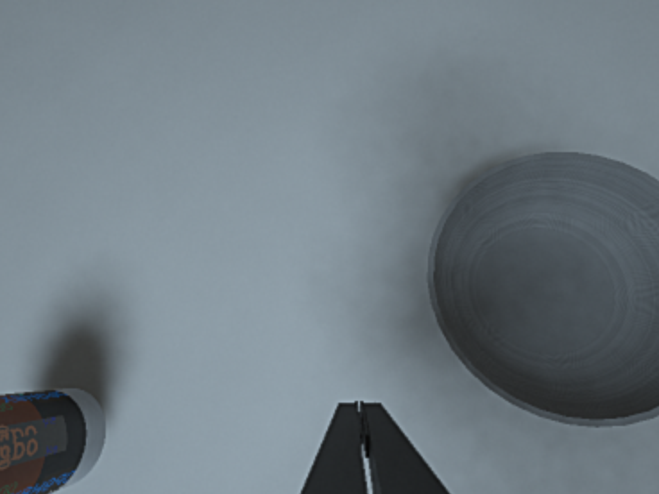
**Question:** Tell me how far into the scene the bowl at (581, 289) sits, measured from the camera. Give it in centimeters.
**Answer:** around 19.6 cm

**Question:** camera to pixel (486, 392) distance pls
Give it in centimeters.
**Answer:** around 19.1 cm

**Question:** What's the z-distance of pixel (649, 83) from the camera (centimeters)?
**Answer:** around 22.9 cm

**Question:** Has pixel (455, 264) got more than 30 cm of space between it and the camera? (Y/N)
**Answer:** N

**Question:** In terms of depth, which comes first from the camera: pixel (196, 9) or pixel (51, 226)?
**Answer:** pixel (51, 226)

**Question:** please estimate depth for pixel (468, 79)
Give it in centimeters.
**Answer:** around 24.8 cm

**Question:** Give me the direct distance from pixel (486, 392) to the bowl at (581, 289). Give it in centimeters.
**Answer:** around 7.6 cm

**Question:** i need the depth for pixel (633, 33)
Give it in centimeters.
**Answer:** around 24.1 cm

